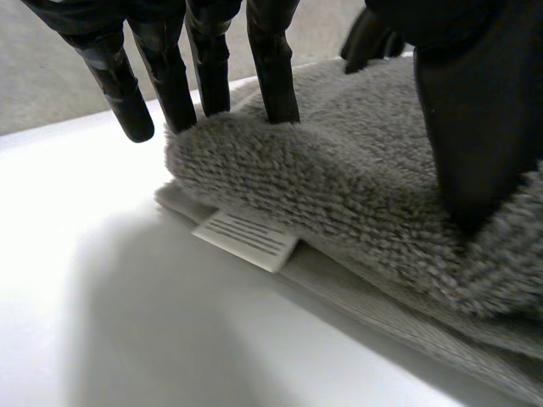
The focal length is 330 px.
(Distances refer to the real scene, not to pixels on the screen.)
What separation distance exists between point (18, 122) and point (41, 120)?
0.03 m

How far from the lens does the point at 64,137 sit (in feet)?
1.51

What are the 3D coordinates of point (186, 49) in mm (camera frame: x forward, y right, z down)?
(649, -169, -308)

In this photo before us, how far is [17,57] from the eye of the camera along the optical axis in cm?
51.0

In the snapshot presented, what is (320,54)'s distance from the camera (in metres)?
0.85

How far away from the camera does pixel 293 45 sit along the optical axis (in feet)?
2.60

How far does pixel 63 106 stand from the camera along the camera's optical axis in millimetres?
564

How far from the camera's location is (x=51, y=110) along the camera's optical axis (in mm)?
556

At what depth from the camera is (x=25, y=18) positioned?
502mm

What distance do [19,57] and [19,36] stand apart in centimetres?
2.9

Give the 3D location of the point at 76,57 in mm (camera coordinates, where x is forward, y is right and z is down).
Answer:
(554, -328, -251)

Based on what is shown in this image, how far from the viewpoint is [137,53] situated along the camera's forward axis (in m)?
0.60

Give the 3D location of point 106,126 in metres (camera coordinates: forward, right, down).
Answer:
(0.487, -0.244, -0.117)

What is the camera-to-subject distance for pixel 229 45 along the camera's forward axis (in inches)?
27.63
